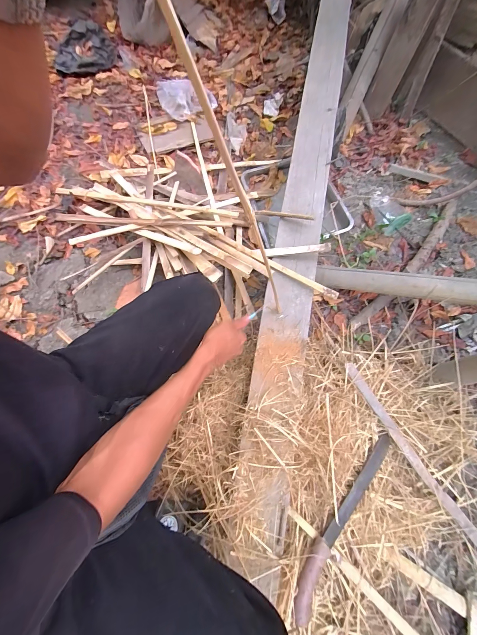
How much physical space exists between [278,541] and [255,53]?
1915 millimetres

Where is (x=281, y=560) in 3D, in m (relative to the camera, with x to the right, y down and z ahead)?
(0.077, 0.431, 0.471)

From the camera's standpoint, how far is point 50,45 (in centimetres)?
122.7

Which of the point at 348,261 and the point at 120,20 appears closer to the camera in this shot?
the point at 348,261

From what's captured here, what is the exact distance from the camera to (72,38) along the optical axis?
1239 millimetres

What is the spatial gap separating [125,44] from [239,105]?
0.657m

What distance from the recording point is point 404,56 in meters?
0.951

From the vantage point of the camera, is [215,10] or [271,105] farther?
[215,10]

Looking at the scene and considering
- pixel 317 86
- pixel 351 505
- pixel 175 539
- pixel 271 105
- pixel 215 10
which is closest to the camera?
pixel 175 539

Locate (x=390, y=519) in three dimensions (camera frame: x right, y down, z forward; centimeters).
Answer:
(33.6, 44.9, 58.8)

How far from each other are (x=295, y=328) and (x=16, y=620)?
54.6 centimetres

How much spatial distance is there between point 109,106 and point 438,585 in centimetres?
188.9

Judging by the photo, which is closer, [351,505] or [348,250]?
[351,505]

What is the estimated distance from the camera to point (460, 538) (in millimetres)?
607

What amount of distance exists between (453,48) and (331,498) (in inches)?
58.83

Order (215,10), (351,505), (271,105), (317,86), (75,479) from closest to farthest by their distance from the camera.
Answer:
(75,479), (351,505), (317,86), (271,105), (215,10)

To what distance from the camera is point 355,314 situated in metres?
0.828

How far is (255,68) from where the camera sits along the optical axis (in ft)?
4.246

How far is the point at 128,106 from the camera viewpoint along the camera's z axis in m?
1.163

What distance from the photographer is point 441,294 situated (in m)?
0.667

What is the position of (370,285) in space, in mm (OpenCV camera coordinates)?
(371, -91, 749)

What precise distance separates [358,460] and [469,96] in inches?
50.99

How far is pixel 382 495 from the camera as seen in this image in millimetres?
603
